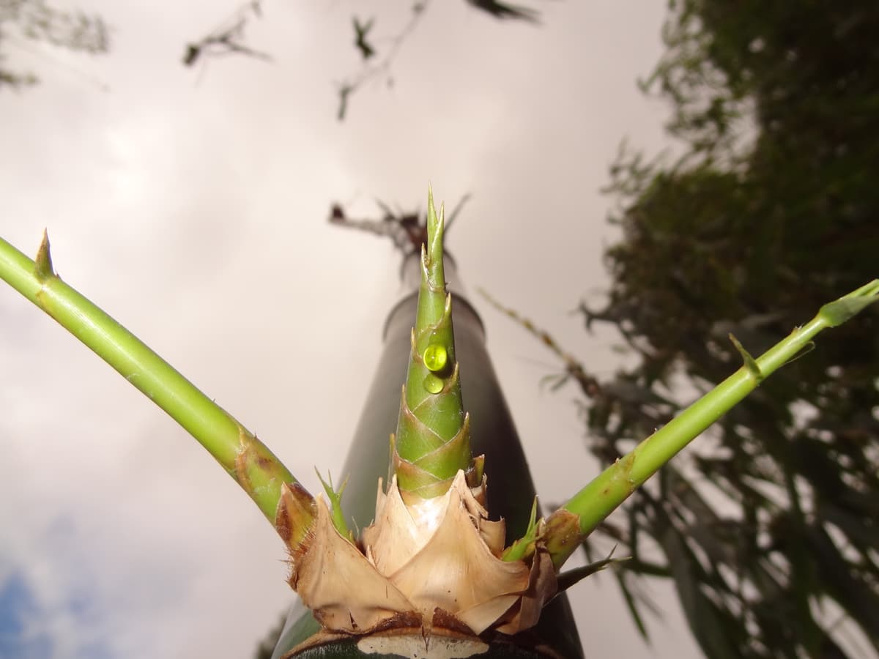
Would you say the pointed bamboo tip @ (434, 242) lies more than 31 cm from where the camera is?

no

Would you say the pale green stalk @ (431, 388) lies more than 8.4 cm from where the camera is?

yes

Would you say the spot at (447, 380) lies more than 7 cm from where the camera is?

yes

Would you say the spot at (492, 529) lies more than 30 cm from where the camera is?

no

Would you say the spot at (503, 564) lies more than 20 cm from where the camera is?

no

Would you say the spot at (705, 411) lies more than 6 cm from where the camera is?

yes

